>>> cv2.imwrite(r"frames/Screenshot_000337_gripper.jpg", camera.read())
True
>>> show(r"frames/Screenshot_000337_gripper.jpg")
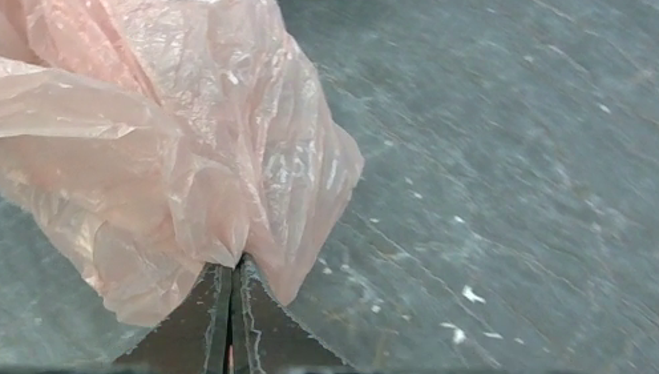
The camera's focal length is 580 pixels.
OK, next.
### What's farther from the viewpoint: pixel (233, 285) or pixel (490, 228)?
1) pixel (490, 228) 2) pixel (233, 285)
1

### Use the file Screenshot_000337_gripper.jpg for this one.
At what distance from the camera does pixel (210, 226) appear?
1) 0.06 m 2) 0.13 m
2

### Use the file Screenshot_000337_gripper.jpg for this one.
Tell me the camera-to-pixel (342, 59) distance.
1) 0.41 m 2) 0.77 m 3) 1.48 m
1

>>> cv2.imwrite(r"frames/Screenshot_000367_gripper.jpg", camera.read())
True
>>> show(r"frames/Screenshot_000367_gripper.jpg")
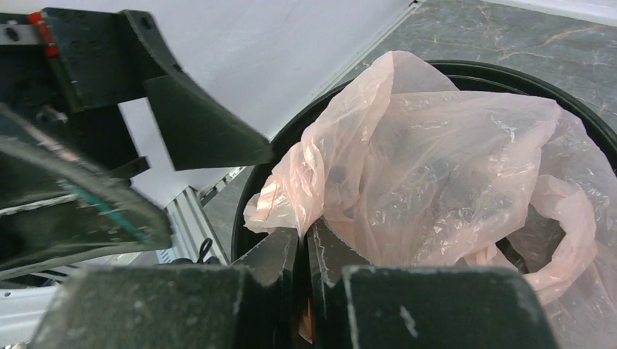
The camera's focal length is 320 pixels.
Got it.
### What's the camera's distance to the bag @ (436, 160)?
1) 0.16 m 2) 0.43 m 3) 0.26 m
1

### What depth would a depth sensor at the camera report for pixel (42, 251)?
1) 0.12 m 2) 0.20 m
1

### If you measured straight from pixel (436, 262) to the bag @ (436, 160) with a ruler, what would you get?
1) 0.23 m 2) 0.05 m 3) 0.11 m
2

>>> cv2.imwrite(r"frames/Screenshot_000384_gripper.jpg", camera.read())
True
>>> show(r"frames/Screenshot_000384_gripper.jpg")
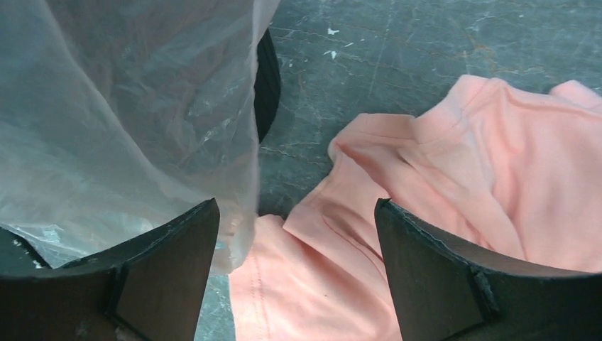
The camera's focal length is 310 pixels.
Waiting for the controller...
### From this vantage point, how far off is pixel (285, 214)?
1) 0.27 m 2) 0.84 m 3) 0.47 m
1

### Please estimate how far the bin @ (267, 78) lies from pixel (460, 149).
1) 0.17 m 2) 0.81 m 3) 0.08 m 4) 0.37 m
1

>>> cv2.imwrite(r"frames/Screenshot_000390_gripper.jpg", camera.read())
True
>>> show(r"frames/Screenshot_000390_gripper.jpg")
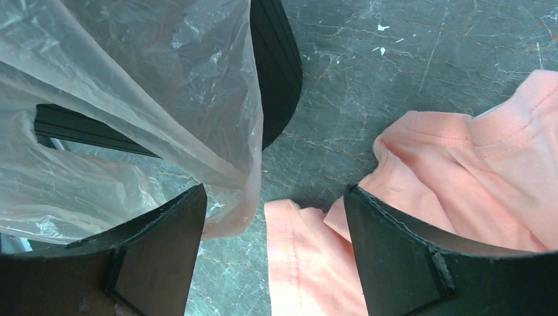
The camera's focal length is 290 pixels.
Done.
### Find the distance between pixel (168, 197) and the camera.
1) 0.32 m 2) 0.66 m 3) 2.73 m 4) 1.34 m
1

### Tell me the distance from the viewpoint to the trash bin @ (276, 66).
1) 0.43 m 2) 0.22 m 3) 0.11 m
2

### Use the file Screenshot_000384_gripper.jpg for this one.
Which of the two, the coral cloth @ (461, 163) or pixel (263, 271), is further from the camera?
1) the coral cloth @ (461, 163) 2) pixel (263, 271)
2

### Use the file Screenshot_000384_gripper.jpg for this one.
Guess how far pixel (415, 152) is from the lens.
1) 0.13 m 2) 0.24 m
2

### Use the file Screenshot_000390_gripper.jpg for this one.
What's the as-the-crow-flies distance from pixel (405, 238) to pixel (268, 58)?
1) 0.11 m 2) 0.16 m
2

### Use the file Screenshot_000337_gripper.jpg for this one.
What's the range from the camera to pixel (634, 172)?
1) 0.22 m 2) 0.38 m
2

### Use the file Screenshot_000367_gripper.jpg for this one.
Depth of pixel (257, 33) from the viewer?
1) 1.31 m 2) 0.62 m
2

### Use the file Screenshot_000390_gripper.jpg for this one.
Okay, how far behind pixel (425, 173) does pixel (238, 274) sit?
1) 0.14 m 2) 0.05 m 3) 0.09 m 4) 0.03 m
2

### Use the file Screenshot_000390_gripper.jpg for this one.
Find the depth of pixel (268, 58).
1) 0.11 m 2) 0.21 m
2

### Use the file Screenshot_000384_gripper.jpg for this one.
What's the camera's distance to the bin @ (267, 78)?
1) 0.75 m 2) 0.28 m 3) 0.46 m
2

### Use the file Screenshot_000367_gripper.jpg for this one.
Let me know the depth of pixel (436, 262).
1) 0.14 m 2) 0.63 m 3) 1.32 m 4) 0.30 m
1

